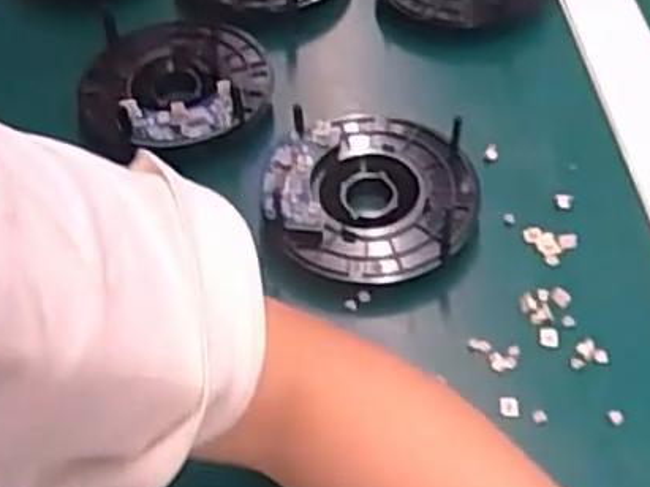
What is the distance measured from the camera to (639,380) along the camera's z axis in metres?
0.409

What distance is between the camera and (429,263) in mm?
433

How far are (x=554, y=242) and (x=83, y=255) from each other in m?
0.264

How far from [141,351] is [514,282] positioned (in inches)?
9.34

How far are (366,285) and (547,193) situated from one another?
10.7 cm

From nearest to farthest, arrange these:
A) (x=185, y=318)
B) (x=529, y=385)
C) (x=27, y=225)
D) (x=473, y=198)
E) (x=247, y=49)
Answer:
1. (x=27, y=225)
2. (x=185, y=318)
3. (x=529, y=385)
4. (x=473, y=198)
5. (x=247, y=49)

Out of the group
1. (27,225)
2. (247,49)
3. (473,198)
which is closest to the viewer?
(27,225)

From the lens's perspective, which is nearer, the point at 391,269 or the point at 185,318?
the point at 185,318

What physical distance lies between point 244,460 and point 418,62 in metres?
0.297

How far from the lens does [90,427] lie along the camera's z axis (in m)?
0.262

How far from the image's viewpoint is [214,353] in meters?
0.270

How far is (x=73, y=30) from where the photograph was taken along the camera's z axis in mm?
654

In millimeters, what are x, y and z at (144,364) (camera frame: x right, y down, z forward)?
(-49, 33, 254)

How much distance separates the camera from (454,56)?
0.549 meters

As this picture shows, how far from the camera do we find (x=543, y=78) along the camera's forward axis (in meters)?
0.532

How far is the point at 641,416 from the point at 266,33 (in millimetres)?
293

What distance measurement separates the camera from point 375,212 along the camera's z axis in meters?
0.457

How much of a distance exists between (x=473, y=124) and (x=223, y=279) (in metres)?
0.257

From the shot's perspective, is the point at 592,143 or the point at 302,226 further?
the point at 592,143

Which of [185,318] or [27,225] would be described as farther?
[185,318]

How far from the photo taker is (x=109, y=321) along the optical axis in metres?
0.252

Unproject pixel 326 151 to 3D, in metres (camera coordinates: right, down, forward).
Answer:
(0.001, -0.045, 0.475)

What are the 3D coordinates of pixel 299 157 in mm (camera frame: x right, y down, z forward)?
(-12, -41, 464)
